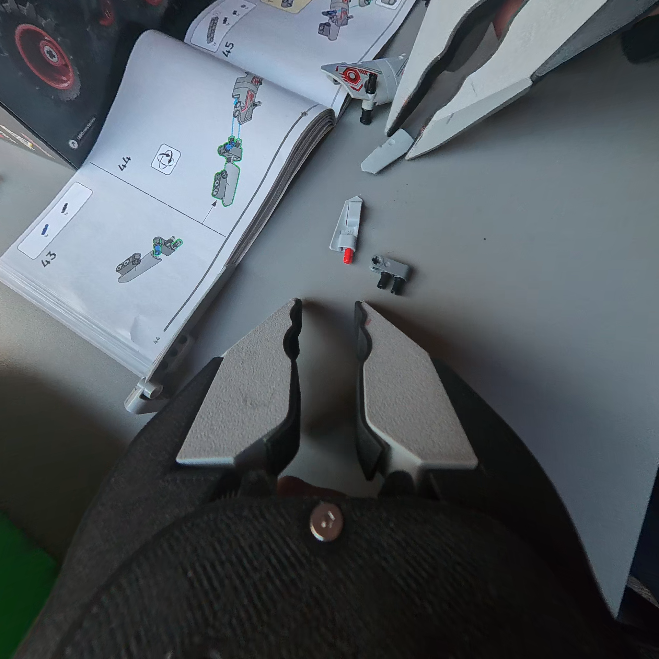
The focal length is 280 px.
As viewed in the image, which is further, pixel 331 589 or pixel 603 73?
pixel 603 73

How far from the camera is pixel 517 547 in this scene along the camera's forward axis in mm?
48

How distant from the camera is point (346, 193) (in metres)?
0.171

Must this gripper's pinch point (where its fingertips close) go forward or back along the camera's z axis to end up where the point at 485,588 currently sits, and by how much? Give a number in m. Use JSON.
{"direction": "back", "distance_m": 0.110}

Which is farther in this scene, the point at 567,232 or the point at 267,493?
the point at 567,232

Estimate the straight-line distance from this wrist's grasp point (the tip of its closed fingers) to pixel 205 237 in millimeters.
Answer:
80

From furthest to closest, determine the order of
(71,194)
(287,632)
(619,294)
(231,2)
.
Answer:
(231,2)
(71,194)
(619,294)
(287,632)

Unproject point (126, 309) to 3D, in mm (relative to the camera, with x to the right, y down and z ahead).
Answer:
(-113, -11, 155)

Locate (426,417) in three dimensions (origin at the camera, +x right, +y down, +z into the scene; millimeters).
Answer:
(26, 23, 74)

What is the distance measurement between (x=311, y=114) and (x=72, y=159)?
151 millimetres

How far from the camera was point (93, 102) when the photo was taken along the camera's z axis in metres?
0.169

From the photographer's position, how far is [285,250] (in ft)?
0.539

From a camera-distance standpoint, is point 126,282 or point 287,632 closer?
point 287,632

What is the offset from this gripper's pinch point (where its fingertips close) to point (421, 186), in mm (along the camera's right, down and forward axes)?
(57, -73, 18)

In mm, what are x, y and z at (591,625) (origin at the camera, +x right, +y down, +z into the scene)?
(39, 44, 41)

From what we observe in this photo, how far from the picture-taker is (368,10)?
0.202 m

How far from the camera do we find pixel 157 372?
5.58 inches

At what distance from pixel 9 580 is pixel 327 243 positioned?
0.207 metres

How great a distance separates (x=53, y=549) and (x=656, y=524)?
32.3 centimetres

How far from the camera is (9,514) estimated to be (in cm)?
13.6

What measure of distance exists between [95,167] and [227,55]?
117 mm

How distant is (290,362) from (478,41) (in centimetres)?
22.3

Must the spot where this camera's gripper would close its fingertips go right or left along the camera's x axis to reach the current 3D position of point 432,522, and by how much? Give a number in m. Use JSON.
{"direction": "right", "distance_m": 0.019}

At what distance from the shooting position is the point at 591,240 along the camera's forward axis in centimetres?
15.9

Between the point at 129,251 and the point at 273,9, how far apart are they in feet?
0.674

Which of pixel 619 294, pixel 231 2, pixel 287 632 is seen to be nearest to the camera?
pixel 287 632

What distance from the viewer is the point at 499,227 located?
0.534 ft
